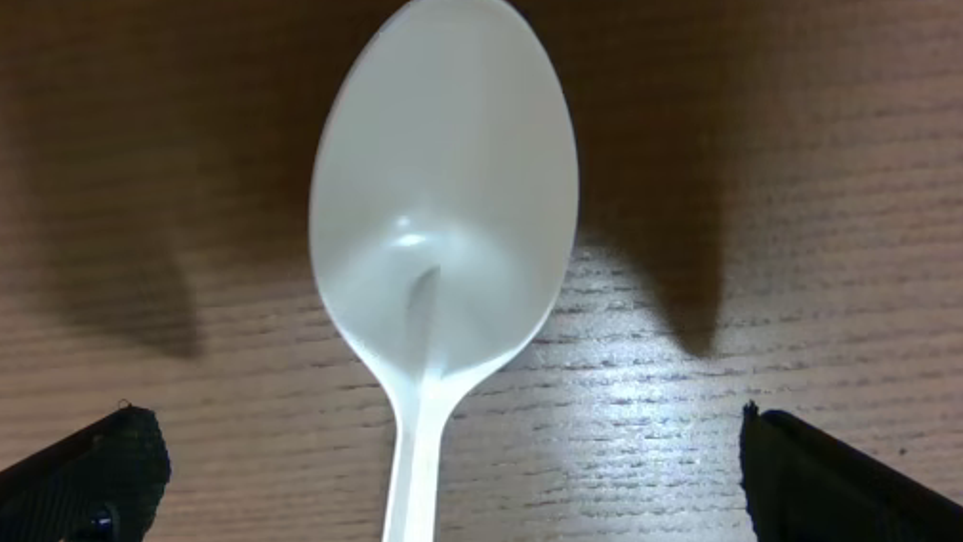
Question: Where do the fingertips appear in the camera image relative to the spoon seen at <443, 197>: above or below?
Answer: below

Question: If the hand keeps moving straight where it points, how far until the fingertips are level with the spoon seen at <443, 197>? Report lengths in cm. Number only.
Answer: 1.4

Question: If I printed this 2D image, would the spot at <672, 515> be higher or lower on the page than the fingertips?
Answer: lower

